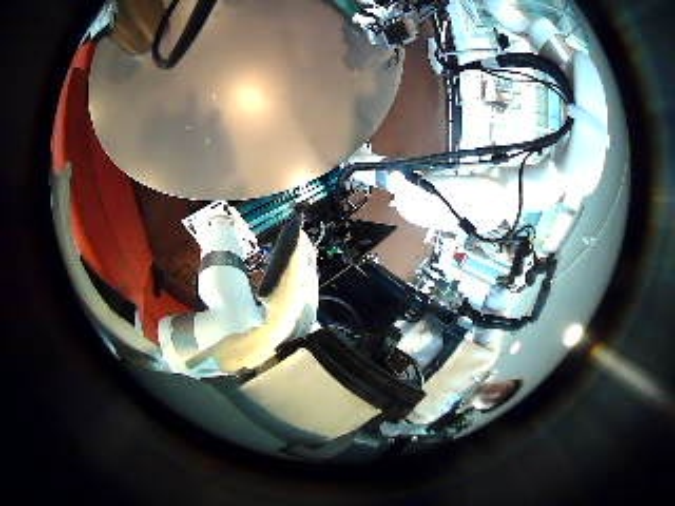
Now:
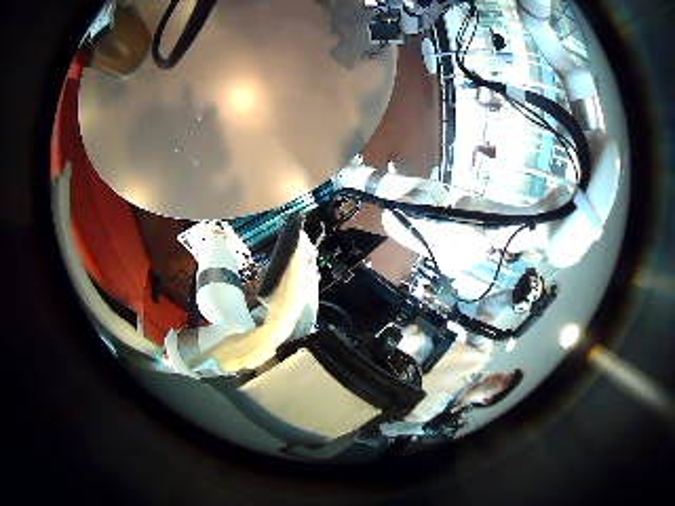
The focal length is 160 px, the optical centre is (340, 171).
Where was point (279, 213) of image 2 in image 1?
[287, 201]
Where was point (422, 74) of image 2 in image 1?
[429, 77]
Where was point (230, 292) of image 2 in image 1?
[234, 276]
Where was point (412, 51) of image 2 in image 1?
[417, 51]
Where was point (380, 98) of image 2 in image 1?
[387, 93]
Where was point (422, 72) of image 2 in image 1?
[429, 74]
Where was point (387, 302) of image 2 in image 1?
[395, 298]
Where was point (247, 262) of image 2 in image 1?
[253, 251]
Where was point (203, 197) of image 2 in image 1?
[213, 177]
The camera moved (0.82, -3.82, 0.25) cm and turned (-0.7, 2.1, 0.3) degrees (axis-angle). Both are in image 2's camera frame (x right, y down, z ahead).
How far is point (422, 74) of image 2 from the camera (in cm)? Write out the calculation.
Match in image 1: (429, 77)
Lens distortion: too large to triangulate
Estimated depth ~ 192.2 cm
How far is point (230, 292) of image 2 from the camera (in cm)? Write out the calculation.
Match in image 1: (234, 276)
Lens distortion: too large to triangulate
Estimated depth ~ 19.5 cm
